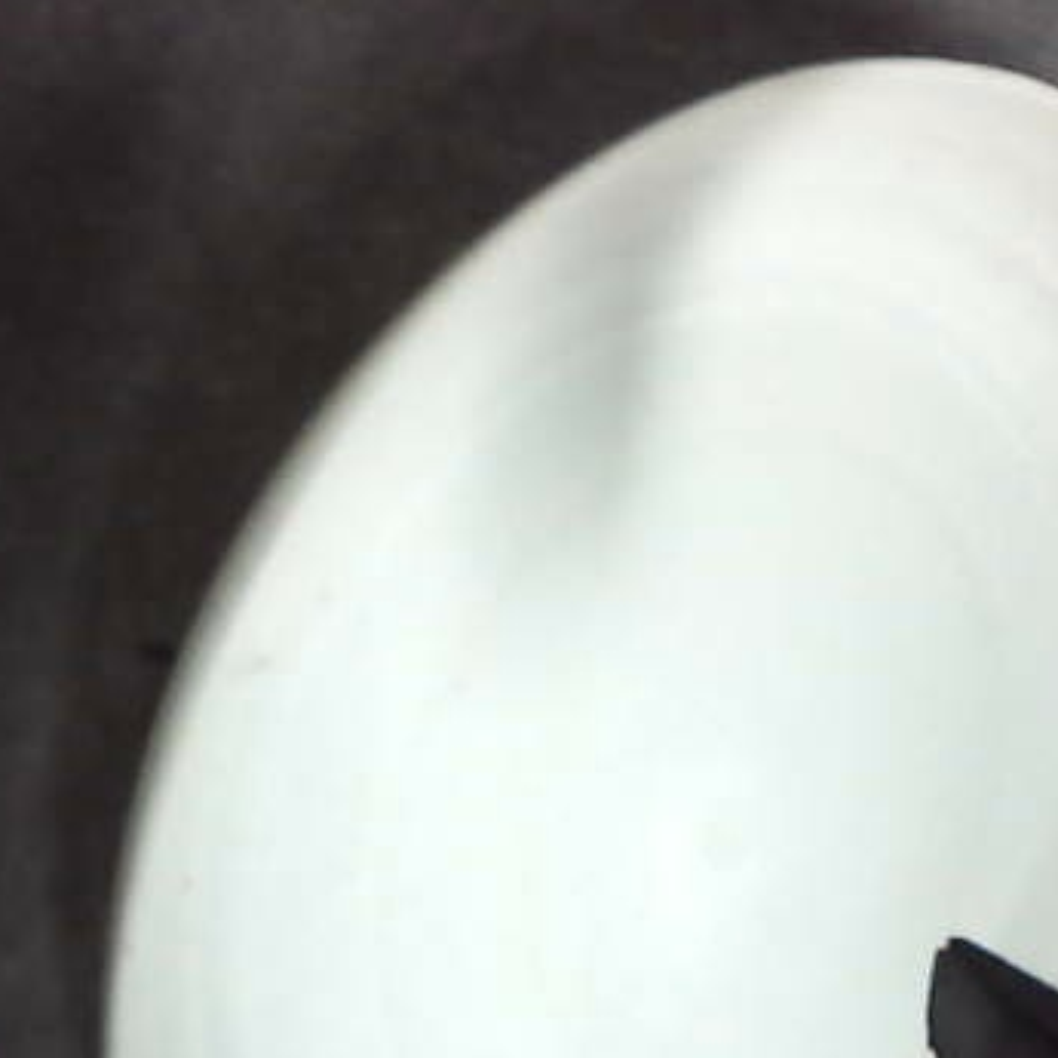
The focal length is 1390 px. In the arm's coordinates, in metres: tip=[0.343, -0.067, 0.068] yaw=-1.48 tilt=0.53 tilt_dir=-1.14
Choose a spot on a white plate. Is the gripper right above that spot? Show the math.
White plate: at (789, 581)
Where the gripper would land: (242, 844)
Gap right in the picture ≈ 0.086 m
Gap up in the picture ≈ 0.024 m
Picture right, in the arm's axes = (cos(yaw), sin(yaw)) = (cos(-1.48), sin(-1.48)) = (0.091, -0.996)
Picture up, in the arm's axes = (-sin(yaw), cos(yaw)) = (0.996, 0.091)
Move = gap right × picture right + gap up × picture up = 0.086 × (0.091, -0.996) + 0.024 × (0.996, 0.091) = (0.032, -0.083) m
Target = tip + move = (0.343, -0.067) + (0.032, -0.083) = (0.375, -0.150) m
Length of the move = √(0.032² + (-0.083)²) = 0.089 m
Lined up (within 0.02 m)? 0.089 ≥ 0.02, so no
